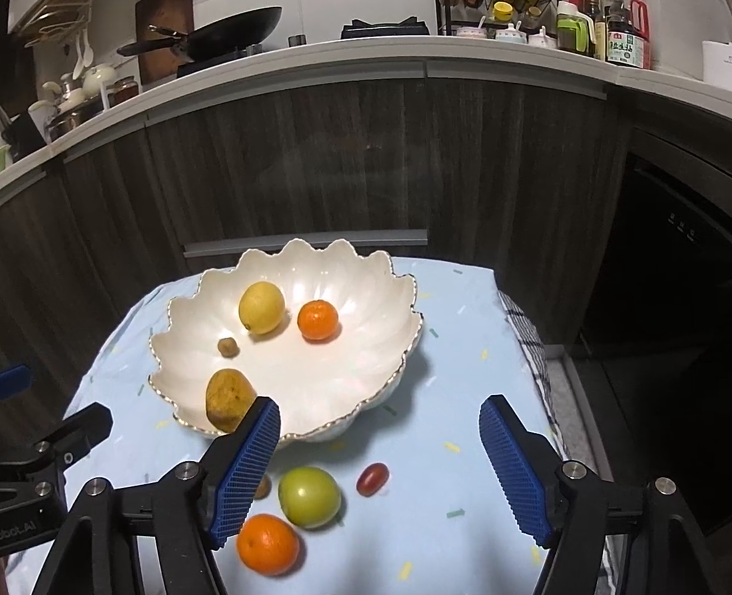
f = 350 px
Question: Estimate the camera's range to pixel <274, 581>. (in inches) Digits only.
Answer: 7.2

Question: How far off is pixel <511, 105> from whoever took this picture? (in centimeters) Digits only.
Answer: 50.8

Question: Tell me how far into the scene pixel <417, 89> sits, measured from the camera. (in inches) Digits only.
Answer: 20.3

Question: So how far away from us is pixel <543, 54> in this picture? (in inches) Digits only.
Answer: 16.5

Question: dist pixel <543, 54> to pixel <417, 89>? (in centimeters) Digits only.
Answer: 23.6

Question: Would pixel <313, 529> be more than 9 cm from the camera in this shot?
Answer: yep

